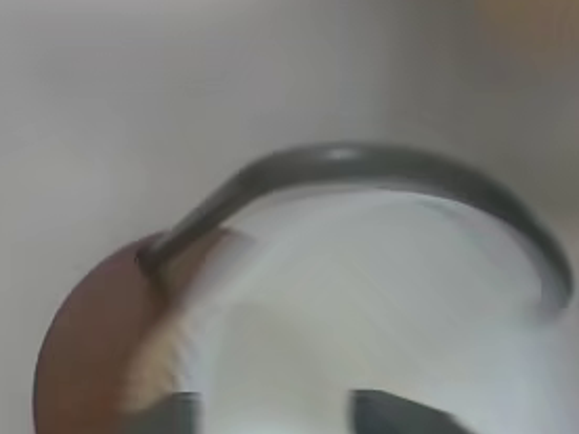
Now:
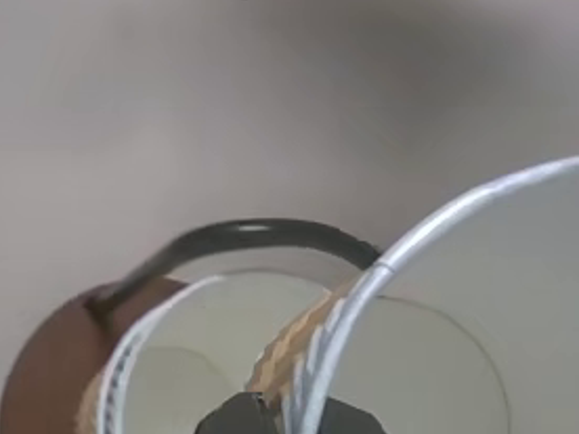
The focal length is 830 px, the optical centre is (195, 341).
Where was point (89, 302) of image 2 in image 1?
[141, 252]
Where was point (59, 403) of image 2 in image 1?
[102, 369]
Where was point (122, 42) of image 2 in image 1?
out of view
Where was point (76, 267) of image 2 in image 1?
[127, 213]
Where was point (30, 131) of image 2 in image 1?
[79, 55]
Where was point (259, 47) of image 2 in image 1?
out of view
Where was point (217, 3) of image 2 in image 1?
out of view
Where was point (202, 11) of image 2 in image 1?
out of view
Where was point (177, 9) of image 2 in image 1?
out of view
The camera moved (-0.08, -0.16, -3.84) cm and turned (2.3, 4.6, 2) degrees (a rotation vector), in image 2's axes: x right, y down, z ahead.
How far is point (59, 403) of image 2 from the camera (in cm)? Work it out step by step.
Match in image 1: (102, 369)
Lens distortion: small
Without the rotation = (102, 369) rotated by (-2.3, -4.6, -2) degrees = (35, 407)
Disparity in x = 35 − 59 = -24 px
Pixels from centre = 35 − 195 = -160 px
Depth = (focal length × move right − pixels from centre × move ahead) / disparity = (830 × (-0.08) − (-160) × (-3.84)) / (-24) = (-66.4 − 614.4) / (-24) = -680.8 / (-24) = 28.4 cm
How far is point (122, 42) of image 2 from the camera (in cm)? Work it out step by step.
Match in image 1: out of view, so can't triangulate
Depth by eye ≈ 30.6 cm
